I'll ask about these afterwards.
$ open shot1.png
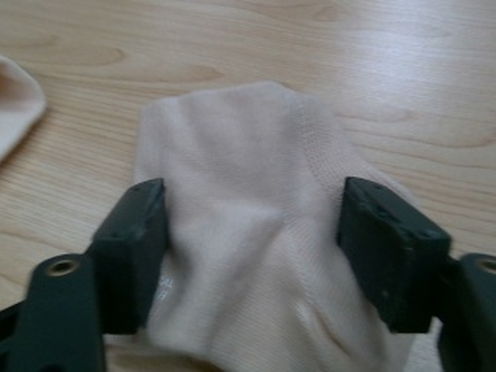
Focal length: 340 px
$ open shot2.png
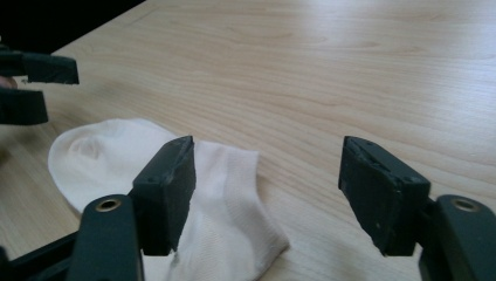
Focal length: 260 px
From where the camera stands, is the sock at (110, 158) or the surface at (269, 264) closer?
The surface at (269, 264).
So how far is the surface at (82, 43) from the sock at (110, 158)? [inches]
Roughly 13.2 inches.
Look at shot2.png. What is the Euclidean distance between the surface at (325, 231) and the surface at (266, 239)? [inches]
Roughly 1.3 inches.
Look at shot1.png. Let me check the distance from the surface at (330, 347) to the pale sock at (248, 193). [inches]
Roughly 1.8 inches.
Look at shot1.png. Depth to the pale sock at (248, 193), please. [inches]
Roughly 3.9 inches.
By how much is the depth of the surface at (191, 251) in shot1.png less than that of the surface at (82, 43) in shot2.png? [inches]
13.1 inches.
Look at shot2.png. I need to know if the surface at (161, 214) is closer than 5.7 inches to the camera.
Yes.
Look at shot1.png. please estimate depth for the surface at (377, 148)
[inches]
Roughly 5.2 inches.
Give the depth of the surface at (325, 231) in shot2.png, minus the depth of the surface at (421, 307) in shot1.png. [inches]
2.4 inches.
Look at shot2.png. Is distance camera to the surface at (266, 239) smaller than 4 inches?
No.
